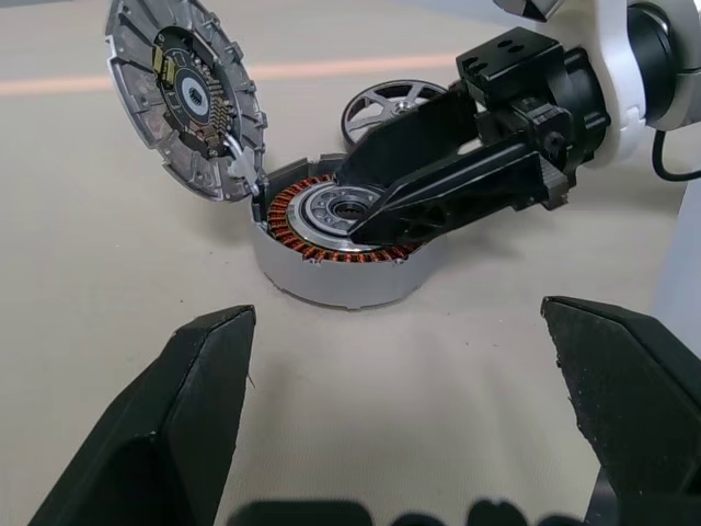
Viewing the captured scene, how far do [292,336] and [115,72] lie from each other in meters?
0.101

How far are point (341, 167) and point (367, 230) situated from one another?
49 millimetres

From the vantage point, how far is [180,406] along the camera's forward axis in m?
0.064

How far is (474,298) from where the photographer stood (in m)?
0.180

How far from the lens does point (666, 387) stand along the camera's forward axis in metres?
0.065

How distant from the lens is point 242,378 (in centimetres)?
9.4

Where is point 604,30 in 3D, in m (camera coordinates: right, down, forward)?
(0.085, -0.080, 0.144)

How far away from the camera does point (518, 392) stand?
14.9 centimetres

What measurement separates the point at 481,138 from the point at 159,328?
153 mm

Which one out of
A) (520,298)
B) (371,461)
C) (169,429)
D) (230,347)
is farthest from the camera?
(520,298)

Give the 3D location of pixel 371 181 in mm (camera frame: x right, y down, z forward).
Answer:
(9, -38, 194)

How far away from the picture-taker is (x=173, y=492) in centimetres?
6.3

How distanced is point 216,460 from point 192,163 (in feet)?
0.339

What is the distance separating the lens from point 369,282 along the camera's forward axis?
160 millimetres

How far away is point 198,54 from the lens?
0.163 meters

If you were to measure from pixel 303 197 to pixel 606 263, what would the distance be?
144mm

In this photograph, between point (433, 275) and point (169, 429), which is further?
point (433, 275)

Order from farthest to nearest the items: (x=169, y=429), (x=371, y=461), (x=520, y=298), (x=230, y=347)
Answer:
(x=520, y=298) → (x=371, y=461) → (x=230, y=347) → (x=169, y=429)

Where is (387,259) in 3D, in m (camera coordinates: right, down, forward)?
(0.013, -0.003, 0.161)

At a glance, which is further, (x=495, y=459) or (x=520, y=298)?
(x=520, y=298)

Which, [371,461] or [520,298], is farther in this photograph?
[520,298]

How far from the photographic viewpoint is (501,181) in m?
0.144

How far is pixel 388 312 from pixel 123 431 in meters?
0.119
